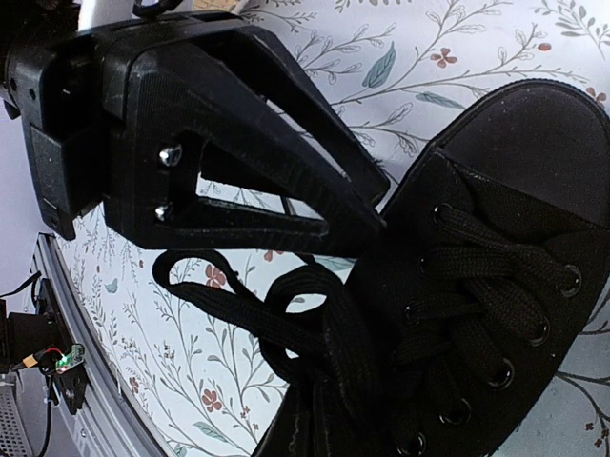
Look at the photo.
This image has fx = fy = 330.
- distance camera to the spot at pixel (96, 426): 24 cm
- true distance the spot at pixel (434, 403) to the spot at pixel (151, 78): 11 cm
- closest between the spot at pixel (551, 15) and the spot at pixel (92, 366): the spot at pixel (551, 15)
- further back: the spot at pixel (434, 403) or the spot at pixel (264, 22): the spot at pixel (264, 22)
